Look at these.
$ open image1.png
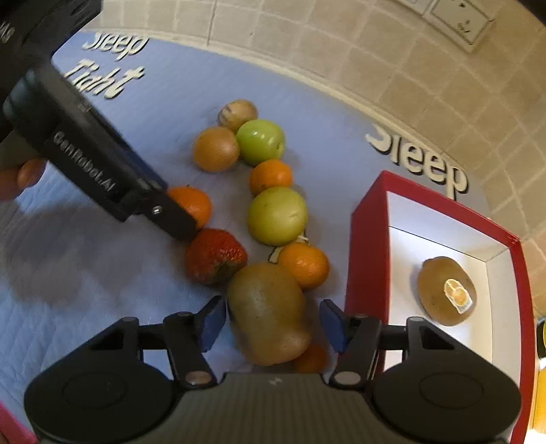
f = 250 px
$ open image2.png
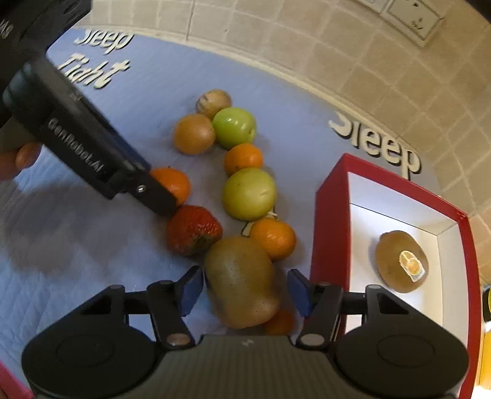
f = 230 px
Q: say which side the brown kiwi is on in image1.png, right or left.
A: Right
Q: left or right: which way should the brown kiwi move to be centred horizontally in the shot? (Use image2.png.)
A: Left
